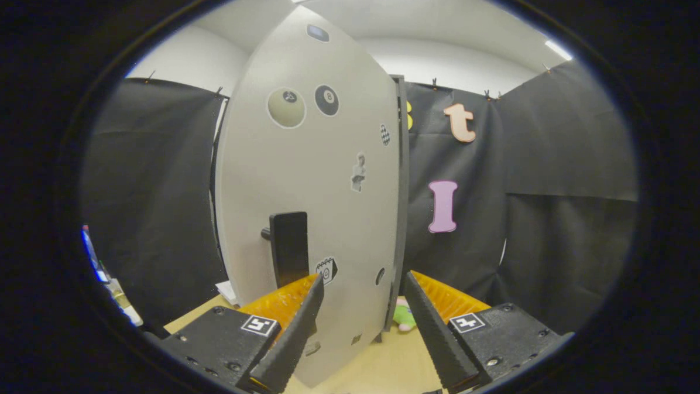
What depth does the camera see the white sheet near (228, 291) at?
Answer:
About 56.6 centimetres
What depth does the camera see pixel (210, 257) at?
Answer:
About 86.2 centimetres
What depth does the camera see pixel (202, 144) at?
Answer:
About 82.8 centimetres
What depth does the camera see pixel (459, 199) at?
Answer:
About 85.5 centimetres
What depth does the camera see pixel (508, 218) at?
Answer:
About 76.4 centimetres
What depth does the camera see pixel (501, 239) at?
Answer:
About 77.8 centimetres
